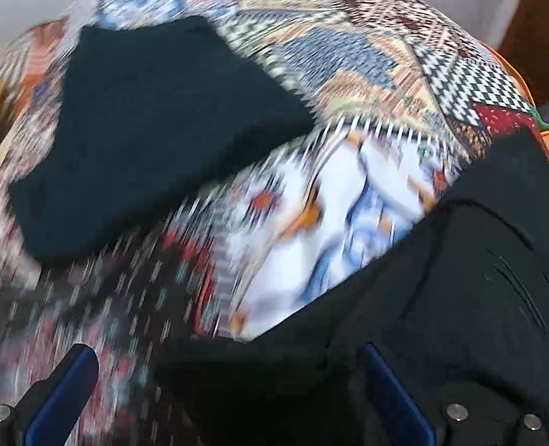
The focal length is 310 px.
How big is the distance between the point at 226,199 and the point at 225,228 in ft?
0.085

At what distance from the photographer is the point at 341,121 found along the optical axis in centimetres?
20.2

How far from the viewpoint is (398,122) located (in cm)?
21.9

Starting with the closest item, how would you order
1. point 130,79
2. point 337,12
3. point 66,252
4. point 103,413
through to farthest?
point 103,413 → point 66,252 → point 130,79 → point 337,12

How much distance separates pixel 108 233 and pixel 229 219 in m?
0.096

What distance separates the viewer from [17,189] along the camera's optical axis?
0.208 metres

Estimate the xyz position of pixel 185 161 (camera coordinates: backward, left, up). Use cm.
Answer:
(-21.7, 6.2, 4.5)

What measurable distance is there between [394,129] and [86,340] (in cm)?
26.8

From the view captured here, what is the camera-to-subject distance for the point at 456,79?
1.144 feet

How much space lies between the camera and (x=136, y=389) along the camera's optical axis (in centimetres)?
16.9

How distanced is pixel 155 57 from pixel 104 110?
0.340ft

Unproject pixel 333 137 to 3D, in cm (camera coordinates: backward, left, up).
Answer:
(-19.5, -3.9, 5.5)

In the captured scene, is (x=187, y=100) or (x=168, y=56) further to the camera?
(x=168, y=56)

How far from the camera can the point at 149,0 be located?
39.3 centimetres

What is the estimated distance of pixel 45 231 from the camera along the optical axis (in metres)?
0.202

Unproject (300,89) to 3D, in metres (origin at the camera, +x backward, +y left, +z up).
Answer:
(-0.264, -0.026, 0.119)

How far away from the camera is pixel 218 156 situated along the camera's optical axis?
8.43 inches

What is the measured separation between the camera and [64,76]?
292 mm

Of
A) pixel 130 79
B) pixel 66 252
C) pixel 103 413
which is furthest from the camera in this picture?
pixel 130 79

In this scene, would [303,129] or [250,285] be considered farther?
[303,129]

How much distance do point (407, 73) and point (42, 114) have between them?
0.433 metres

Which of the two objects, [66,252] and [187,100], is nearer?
[66,252]

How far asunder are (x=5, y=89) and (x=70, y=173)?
1.350ft
